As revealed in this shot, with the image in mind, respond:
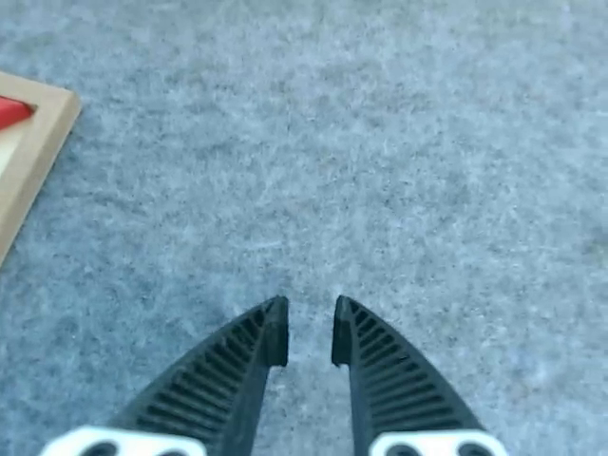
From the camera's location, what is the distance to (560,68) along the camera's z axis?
19.5 cm

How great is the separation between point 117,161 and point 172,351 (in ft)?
0.256

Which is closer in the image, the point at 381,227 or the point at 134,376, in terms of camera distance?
the point at 134,376

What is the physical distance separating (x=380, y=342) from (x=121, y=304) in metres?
0.098

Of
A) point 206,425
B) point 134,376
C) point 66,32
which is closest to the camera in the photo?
point 206,425

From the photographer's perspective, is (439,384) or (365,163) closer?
(439,384)

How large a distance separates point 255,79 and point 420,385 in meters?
0.143

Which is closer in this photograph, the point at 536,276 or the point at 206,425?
the point at 206,425

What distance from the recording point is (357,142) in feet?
0.584

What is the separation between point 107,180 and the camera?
16.8 cm

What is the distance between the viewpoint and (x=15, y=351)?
147mm

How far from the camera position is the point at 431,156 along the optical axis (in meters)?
0.177

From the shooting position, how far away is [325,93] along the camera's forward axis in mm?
184

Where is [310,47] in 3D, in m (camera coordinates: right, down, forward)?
(-0.002, -0.080, 0.191)

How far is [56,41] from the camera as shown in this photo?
18.6 cm

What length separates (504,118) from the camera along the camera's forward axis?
0.185 meters

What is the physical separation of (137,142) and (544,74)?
180 millimetres

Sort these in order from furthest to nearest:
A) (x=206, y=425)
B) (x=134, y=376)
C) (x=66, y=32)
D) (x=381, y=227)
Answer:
(x=66, y=32) > (x=381, y=227) > (x=134, y=376) > (x=206, y=425)

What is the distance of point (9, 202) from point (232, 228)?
0.079m

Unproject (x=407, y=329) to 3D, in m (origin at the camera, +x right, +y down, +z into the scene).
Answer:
(0.033, 0.037, 0.156)

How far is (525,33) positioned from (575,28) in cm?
2.6

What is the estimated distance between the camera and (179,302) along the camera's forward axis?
0.507 ft

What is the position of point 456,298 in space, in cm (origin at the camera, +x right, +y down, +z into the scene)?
(5.3, 2.6, 16.0)
